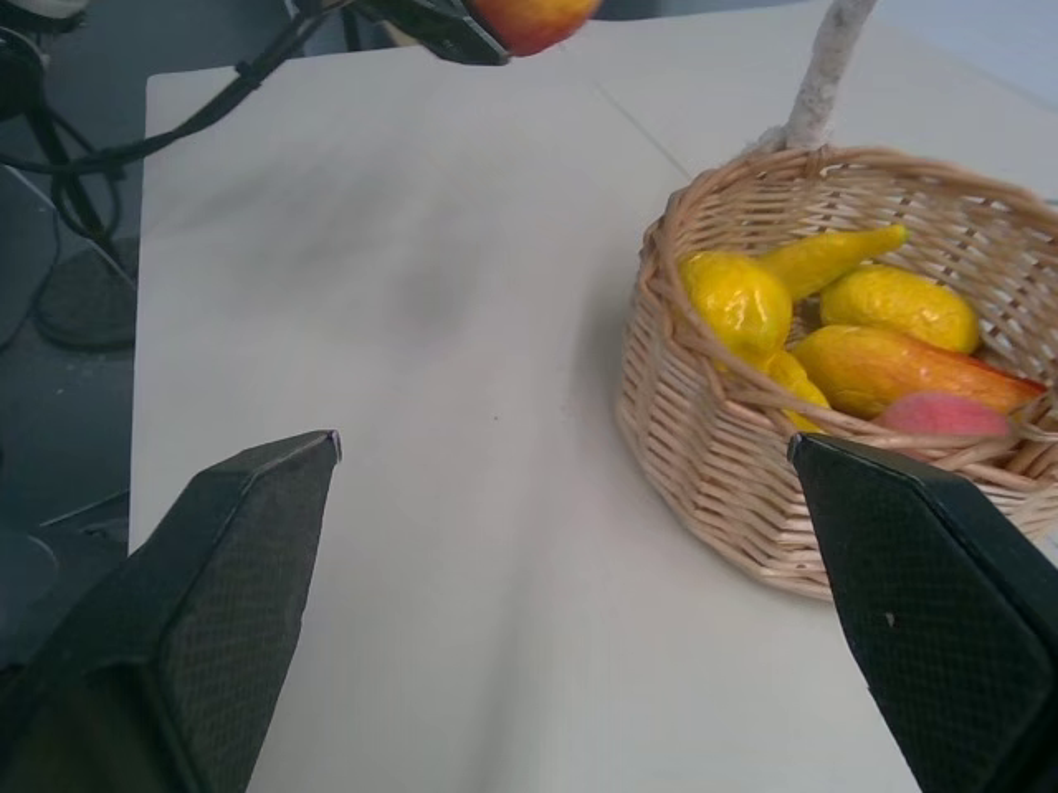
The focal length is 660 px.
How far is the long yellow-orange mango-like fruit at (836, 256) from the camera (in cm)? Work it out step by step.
Physical size ≈ 2.4 cm
Edges: (826, 233), (844, 274)
Size in pixels = √((844 - 826)² + (274 - 233)²) = 45 px
Distance = focal length · physical size / size in pixels = 660 · 2.4 / 45 = 35.2 cm
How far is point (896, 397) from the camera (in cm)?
29.2
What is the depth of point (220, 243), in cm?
42.0
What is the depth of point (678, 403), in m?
0.258
